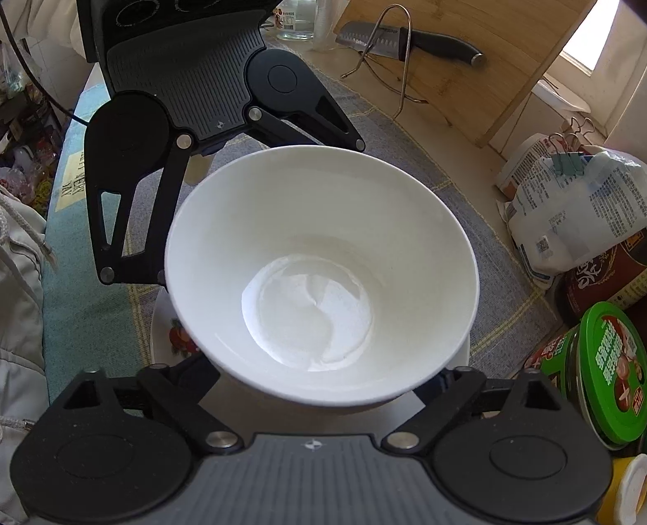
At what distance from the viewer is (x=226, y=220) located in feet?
0.38

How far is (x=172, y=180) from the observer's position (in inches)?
4.76

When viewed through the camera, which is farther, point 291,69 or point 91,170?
point 291,69

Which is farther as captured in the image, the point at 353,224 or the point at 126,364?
the point at 126,364

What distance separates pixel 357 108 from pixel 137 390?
1.261ft

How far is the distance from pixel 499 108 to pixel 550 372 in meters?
0.23

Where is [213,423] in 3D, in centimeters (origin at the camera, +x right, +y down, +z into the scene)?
(-2.5, 3.6, 5.9)

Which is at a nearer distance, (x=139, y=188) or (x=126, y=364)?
(x=126, y=364)

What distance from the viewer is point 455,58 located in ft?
0.79

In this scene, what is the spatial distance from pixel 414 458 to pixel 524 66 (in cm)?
31.3

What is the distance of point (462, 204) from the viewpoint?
0.929 feet

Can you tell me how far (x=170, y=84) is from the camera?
111 mm

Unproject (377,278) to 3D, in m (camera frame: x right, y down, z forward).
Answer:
(0.024, 0.007, 0.132)

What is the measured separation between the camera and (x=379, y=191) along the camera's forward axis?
12.6 centimetres

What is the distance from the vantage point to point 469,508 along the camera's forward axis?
3.3 centimetres

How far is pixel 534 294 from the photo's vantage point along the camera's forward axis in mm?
231

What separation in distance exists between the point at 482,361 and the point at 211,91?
0.24 m

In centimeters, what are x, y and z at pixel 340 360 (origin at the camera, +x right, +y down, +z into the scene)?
(0.7, 3.8, 11.6)

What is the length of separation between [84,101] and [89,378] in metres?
0.62

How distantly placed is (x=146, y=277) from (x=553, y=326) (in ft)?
1.00

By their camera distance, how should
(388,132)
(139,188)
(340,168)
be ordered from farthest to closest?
(388,132)
(139,188)
(340,168)

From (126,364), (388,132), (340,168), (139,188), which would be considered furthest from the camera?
(388,132)

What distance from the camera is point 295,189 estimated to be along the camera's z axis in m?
0.13
